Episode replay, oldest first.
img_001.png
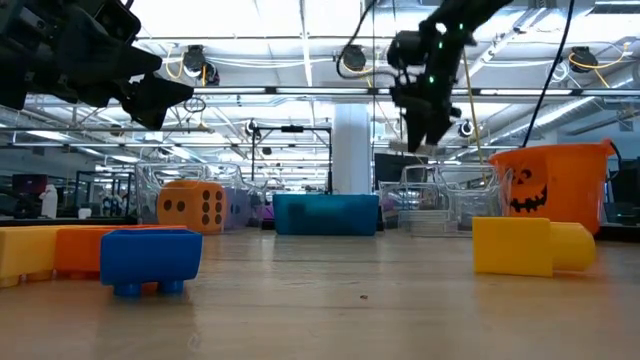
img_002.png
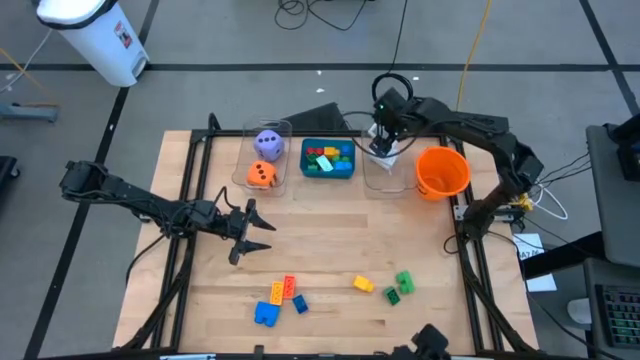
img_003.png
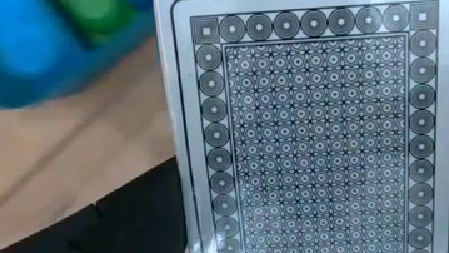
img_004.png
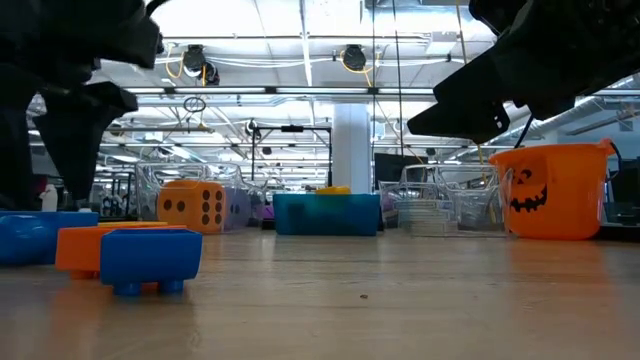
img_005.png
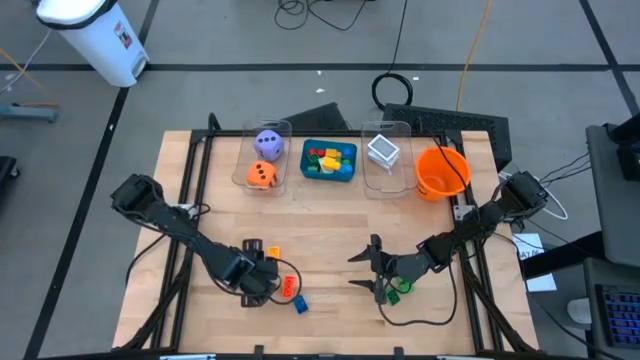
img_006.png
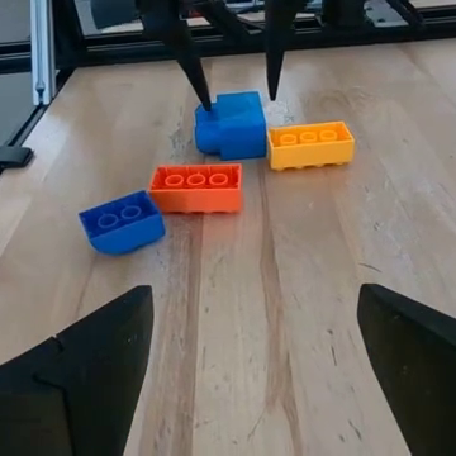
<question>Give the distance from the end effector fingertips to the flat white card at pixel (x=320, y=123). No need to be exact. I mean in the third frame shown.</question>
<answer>About 1 in.</answer>
